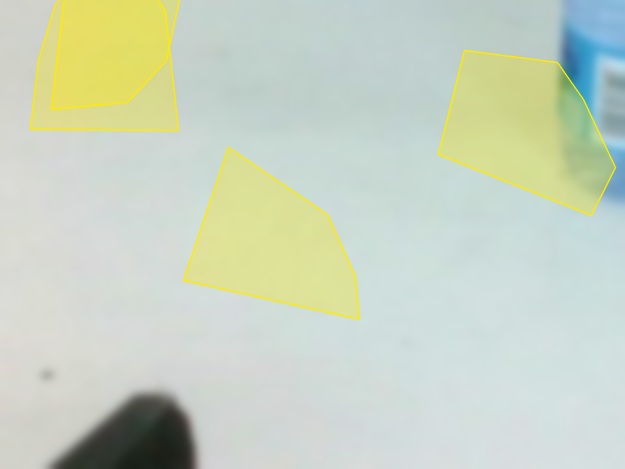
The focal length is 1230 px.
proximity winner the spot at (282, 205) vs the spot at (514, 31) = The spot at (282, 205).
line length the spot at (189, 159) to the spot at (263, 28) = 11.6 centimeters.
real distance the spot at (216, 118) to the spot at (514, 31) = 14.5 centimeters.
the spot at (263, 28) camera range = 55.9 centimeters.
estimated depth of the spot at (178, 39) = 55.5 centimeters.
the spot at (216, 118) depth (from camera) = 49.1 centimeters.
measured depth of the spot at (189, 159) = 46.6 centimeters.
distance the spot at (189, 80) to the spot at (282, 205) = 10.8 centimeters.
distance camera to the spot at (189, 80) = 51.9 centimeters.
